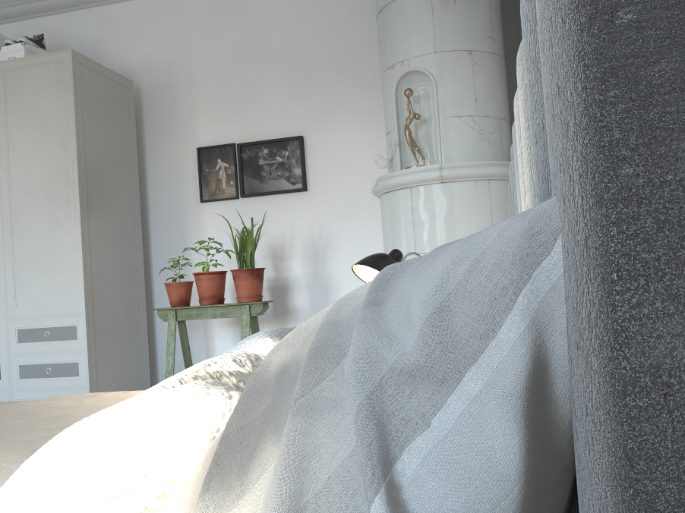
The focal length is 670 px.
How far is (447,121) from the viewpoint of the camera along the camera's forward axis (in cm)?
310

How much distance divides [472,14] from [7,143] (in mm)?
2522

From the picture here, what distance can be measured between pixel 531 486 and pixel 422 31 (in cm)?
302

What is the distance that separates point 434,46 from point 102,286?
7.03 ft

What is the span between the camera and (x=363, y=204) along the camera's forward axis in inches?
155

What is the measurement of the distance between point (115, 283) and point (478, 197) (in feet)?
6.82

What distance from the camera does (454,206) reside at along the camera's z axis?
119 inches

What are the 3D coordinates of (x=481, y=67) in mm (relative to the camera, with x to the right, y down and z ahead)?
(646, -883, 3141)

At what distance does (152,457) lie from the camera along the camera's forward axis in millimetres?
654

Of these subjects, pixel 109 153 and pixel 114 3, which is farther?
pixel 114 3

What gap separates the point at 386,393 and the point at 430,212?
2697mm

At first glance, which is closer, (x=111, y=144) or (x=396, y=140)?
(x=396, y=140)

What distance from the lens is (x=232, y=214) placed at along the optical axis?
13.5 feet

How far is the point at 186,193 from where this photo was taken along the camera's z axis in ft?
13.7

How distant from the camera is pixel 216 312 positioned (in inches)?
141

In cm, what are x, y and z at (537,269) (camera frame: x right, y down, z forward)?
(10, 1, 36)

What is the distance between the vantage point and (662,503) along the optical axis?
27cm

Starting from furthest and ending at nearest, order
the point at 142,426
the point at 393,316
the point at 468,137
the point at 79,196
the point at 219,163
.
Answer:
the point at 219,163, the point at 79,196, the point at 468,137, the point at 142,426, the point at 393,316

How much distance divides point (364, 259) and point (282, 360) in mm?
1590

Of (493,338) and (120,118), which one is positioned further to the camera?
(120,118)

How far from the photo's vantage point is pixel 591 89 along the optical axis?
10.9 inches

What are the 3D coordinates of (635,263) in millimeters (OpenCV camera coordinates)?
(117, 3, 270)

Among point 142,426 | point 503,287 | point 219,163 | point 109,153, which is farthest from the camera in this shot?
point 219,163
